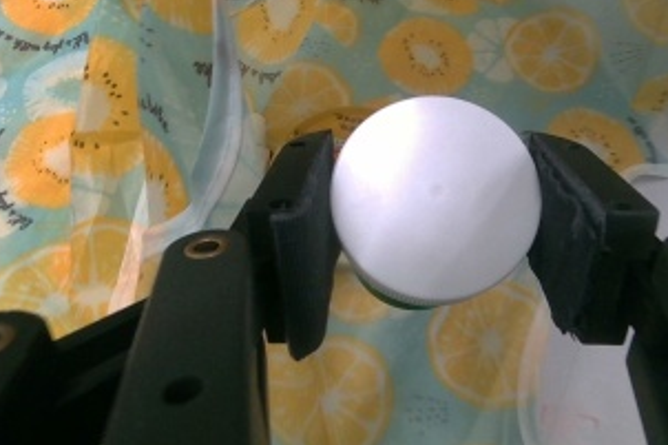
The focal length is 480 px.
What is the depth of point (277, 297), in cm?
7.7
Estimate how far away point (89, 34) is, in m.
0.237
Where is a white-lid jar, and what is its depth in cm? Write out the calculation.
Pixel: (434, 200)
Edges: (336, 231), (534, 166)
Size in pixels = √((534 − 336)² + (231 − 166)²) = 208 px
Physical size ≈ 3.8 cm
Depth = focal length × physical size ÷ size in pixels = 480 × 3.8 ÷ 208 = 8.8 cm
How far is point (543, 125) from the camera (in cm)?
23.5
